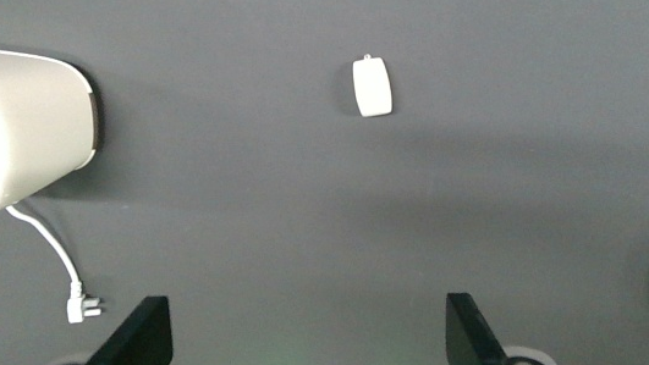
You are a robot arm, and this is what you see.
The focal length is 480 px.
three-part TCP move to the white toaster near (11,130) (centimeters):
left: 28.5, up: 5.5, forward: 26.2
